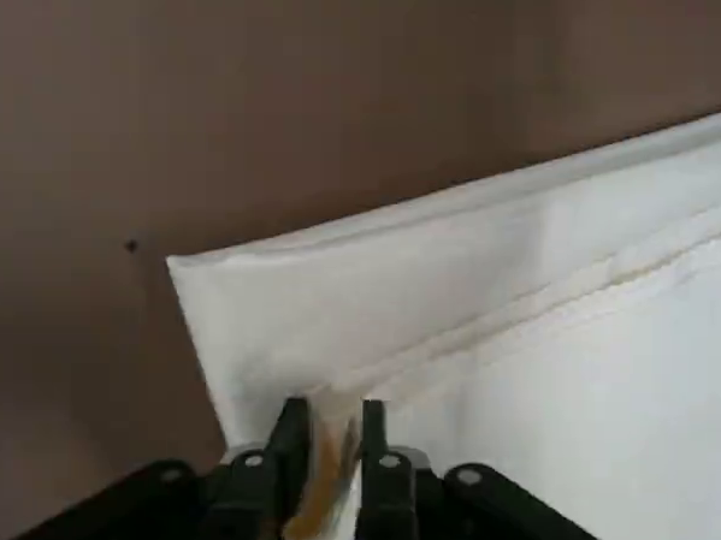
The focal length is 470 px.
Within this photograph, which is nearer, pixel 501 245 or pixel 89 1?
pixel 89 1

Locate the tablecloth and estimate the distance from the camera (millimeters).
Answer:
(516, 316), 180 millimeters

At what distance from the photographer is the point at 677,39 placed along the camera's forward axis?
19.3 cm

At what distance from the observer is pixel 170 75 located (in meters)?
0.141

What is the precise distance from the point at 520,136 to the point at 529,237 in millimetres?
41

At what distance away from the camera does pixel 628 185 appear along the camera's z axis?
18.0 cm

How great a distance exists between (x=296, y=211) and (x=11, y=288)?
0.295 ft

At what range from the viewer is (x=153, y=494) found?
9.6 cm

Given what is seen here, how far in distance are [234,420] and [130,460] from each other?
40mm

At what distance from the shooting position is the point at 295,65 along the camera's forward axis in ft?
0.497

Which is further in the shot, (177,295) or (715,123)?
(715,123)

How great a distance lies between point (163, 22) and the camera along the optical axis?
13.8cm

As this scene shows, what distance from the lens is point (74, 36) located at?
0.132 m

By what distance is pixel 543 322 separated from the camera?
0.183 metres

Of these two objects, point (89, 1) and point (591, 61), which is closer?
point (89, 1)

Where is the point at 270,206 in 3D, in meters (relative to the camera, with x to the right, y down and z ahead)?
(-0.030, -0.022, 0.158)

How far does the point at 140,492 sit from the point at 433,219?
0.382 feet

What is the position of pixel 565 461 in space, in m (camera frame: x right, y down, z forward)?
(0.090, 0.084, 0.203)
